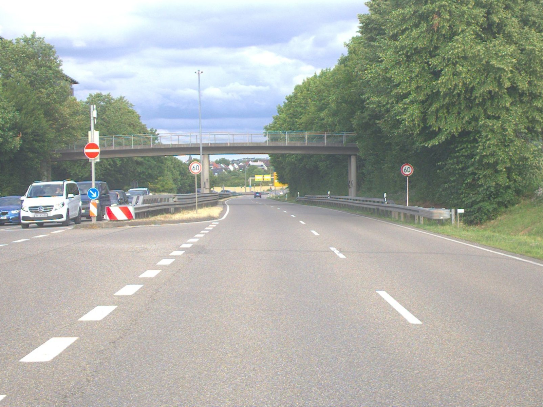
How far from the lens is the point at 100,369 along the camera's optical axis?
9.63 m

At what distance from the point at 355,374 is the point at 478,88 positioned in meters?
38.4

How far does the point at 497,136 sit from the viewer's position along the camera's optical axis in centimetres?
4602

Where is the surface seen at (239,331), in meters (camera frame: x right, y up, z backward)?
(-0.33, -1.32, -12.08)

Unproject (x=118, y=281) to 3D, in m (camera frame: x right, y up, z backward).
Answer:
(-2.42, -1.23, -18.36)

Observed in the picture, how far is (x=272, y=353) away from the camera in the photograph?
10.6 meters

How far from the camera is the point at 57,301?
15399 mm

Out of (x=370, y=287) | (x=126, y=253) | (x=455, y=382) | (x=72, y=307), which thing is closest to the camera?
(x=455, y=382)

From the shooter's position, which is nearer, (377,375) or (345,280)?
(377,375)

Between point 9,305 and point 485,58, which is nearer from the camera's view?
point 9,305

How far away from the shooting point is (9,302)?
15.3 meters

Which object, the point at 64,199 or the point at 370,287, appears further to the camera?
the point at 64,199

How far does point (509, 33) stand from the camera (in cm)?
4881

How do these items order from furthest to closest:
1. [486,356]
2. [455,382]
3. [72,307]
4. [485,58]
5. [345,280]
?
[485,58] > [345,280] > [72,307] > [486,356] > [455,382]

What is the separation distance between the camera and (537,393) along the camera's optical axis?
28.3ft

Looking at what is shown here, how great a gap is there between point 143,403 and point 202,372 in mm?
1471

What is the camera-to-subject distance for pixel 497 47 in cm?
4535

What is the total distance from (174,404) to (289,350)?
273 centimetres

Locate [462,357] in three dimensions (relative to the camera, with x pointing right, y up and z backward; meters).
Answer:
(1.70, -1.36, -10.34)

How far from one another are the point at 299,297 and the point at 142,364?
605cm

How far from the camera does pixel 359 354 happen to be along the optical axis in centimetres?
1057

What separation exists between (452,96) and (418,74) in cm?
166

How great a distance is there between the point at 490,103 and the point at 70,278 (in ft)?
100
